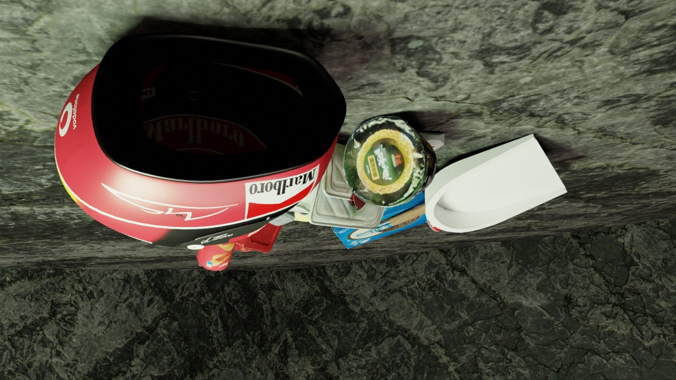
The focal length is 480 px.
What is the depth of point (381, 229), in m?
1.213
